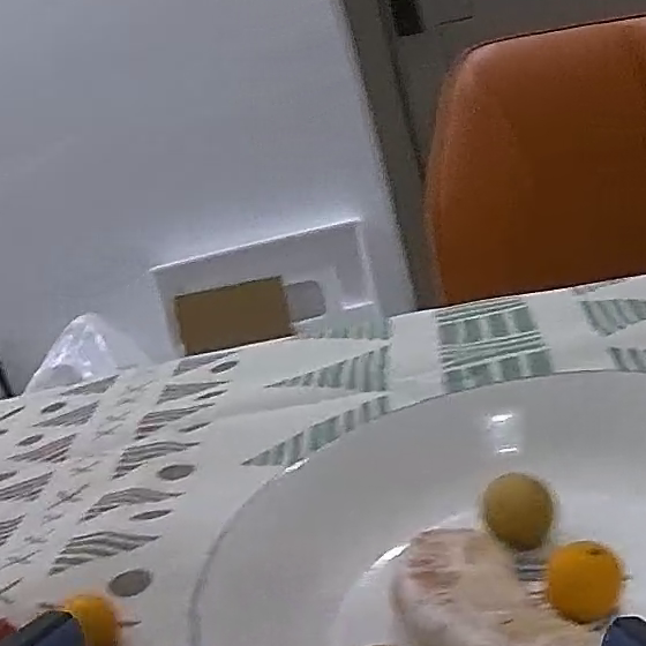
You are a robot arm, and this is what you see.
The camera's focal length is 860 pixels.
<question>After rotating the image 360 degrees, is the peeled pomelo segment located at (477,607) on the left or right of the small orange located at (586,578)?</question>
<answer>left</answer>
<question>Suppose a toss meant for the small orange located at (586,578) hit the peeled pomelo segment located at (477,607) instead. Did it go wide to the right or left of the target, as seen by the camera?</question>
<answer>left</answer>
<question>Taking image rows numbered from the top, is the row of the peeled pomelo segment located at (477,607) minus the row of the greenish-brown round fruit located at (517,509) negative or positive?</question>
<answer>positive</answer>
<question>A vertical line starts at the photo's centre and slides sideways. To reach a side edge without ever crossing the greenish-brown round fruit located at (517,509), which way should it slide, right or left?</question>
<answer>left</answer>
